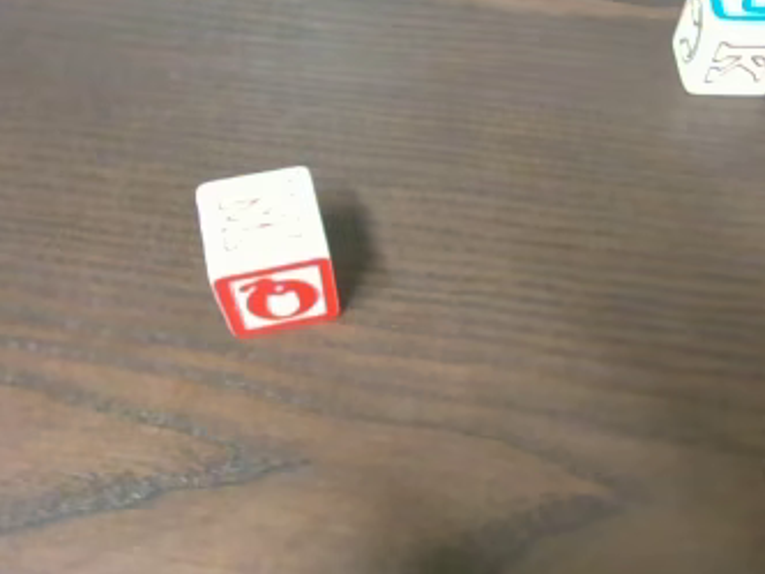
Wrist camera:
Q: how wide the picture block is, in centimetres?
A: 2.9
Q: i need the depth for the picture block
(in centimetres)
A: 18.4
